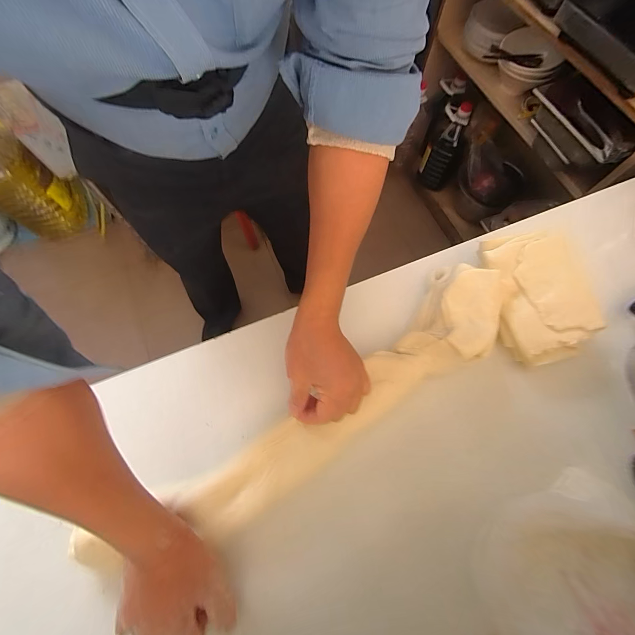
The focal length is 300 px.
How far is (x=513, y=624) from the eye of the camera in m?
0.312

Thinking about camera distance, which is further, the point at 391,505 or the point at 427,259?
the point at 427,259

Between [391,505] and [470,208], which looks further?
[470,208]

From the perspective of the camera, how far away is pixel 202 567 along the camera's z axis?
0.952ft

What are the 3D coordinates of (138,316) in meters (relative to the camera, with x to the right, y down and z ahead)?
(-0.709, -0.004, 1.188)

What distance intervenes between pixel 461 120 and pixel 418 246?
47.3 centimetres

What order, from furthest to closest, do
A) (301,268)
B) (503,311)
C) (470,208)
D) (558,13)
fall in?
(470,208) > (301,268) > (558,13) > (503,311)

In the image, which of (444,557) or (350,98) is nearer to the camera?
(350,98)

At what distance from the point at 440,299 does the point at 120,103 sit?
41.2 cm

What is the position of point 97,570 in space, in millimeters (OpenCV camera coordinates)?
(-230, 264, 313)

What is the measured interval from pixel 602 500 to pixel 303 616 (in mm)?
366

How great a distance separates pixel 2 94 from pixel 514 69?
1256 millimetres

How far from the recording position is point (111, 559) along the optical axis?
31.2 centimetres

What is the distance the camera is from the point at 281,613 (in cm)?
33.4

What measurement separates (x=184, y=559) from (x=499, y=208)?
4.410ft

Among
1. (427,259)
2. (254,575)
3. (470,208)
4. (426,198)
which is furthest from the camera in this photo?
(426,198)

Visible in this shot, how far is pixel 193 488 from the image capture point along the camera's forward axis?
0.346 m

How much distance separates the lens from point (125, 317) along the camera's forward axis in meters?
1.151

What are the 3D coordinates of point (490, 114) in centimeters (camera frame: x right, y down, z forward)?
(65.0, -76.2, 112.5)

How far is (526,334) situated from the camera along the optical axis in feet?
1.328

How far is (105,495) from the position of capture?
0.810ft

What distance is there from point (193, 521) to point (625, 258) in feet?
2.572

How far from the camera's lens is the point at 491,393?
1.392 feet
